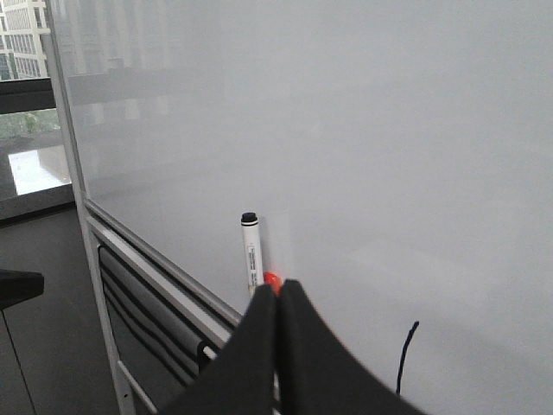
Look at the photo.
> Are the camera and the surface at (x=355, y=188) separated by more than 0.2 m? Reply YES or NO.
YES
> If I'm looking through this camera, how far away is the surface at (x=212, y=227) in m?
Roughly 0.469 m
> What depth does the camera see the surface at (x=197, y=389) at in m?
Roughly 0.067 m
> How far back from the lens is the surface at (x=519, y=41) in m?
Roughly 0.197 m
> Tell me how far into the scene the surface at (x=397, y=328) sits, measured from the camera. (Unit: m)
Roughly 0.301 m
